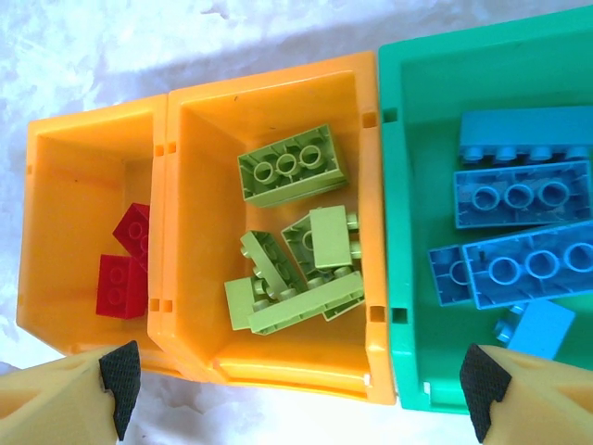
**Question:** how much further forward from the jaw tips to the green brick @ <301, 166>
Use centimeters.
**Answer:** 15.6 cm

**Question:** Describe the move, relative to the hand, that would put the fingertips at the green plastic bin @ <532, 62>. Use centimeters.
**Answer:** 10.4 cm to the right, then 6.8 cm up, then 10.6 cm forward

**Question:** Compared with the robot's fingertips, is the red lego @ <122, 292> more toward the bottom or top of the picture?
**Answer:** top

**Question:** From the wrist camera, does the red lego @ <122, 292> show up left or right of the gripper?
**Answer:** left

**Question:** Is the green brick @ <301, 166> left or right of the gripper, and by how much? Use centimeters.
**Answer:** 0.3 cm to the right

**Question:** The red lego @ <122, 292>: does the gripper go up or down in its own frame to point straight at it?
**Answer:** down

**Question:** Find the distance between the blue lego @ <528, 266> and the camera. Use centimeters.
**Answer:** 16.8 cm

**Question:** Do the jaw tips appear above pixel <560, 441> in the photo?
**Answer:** yes

